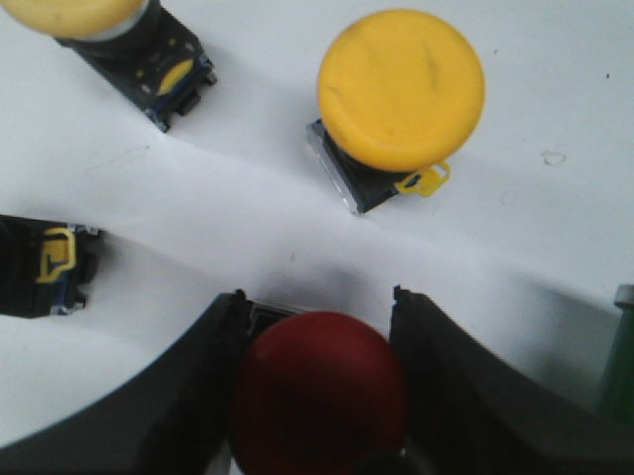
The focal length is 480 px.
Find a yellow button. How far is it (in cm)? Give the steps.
Pixel: (401, 84)
Endpoints: (318, 91), (483, 91)
Span in the image = 483 - 318 = 165 px
True span: about 3.8 cm
Depth = focal length * true span / span in the image = 480 * 3.8 / 165 = 11.1 cm
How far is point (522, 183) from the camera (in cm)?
18.4
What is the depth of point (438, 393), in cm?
9.1
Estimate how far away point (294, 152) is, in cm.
18.3
